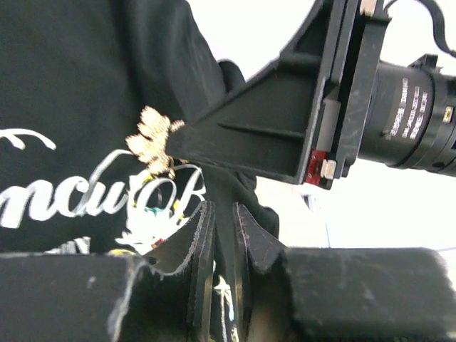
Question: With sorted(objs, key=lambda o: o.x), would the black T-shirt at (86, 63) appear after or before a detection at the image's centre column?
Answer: Before.

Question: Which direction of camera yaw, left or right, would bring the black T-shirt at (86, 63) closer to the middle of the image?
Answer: Left.

